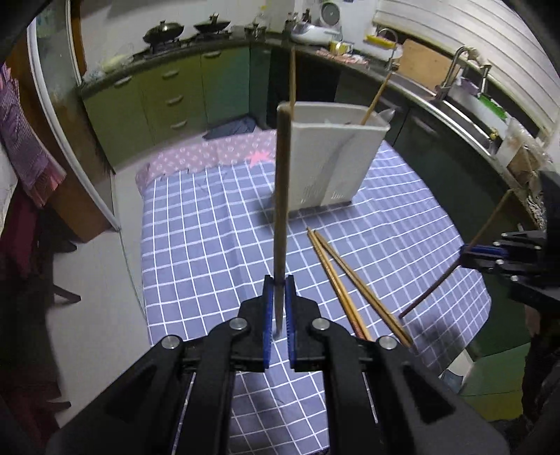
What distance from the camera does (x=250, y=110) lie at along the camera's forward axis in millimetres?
1698

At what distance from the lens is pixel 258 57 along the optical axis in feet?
3.950

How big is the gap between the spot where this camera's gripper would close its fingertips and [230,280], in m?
0.162

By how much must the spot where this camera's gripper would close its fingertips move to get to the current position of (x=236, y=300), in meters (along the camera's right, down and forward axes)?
(-0.053, 0.056, 0.132)

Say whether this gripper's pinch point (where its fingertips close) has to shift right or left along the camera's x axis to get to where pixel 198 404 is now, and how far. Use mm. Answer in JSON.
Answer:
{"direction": "left", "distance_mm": 20}

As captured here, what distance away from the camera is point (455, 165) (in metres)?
0.593

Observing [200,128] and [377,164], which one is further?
[200,128]

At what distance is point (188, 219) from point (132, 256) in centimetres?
99.0

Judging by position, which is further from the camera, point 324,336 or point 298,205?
point 298,205

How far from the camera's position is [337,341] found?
66 mm

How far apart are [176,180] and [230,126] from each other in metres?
1.580

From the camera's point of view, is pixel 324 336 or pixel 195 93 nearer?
pixel 324 336

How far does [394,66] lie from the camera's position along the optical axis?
35.09 inches

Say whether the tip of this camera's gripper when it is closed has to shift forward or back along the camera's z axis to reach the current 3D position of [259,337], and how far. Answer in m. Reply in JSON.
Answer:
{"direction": "back", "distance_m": 0.058}

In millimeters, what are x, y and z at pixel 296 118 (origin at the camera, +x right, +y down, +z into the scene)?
(25, -147, 258)

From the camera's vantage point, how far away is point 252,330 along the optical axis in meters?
0.076

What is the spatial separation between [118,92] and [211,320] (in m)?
1.543

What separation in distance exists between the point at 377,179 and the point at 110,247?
1.399 m

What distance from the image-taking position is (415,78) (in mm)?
846

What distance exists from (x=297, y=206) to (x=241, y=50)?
1.583 meters

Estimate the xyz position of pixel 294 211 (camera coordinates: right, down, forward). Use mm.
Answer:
(27, -30, 347)

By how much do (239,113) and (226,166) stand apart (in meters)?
1.610

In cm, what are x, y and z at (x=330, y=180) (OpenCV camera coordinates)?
(7.8, -7.2, 30.4)

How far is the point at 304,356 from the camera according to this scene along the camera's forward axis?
6.4cm

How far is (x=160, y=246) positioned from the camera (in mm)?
294

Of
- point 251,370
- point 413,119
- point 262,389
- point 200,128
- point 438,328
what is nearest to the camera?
point 251,370

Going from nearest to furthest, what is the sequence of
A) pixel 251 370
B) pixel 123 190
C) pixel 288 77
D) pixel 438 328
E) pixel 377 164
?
1. pixel 251 370
2. pixel 438 328
3. pixel 377 164
4. pixel 288 77
5. pixel 123 190
